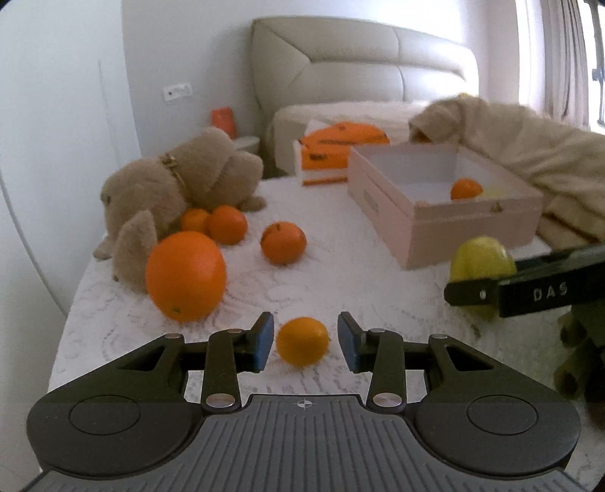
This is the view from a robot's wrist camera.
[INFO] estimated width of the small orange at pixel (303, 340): 3 cm
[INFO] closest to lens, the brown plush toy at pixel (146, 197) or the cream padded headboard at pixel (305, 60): the brown plush toy
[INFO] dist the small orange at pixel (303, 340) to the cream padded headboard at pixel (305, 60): 158 cm
